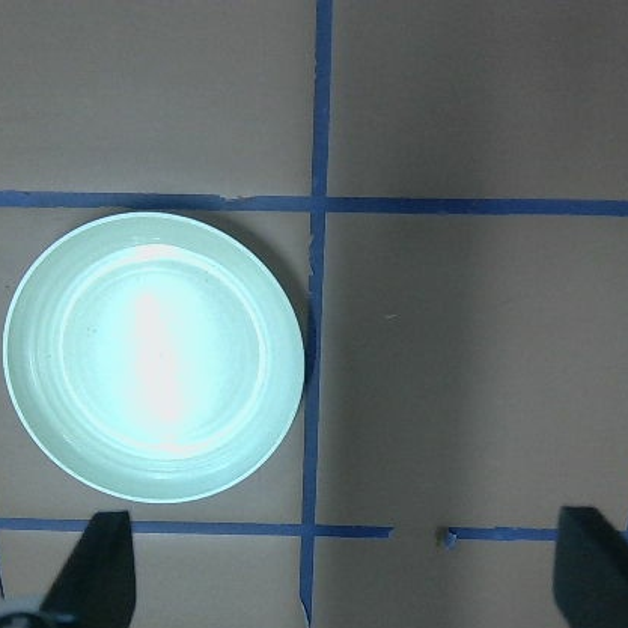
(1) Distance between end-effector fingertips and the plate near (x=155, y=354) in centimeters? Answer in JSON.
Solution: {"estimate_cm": 33.6}
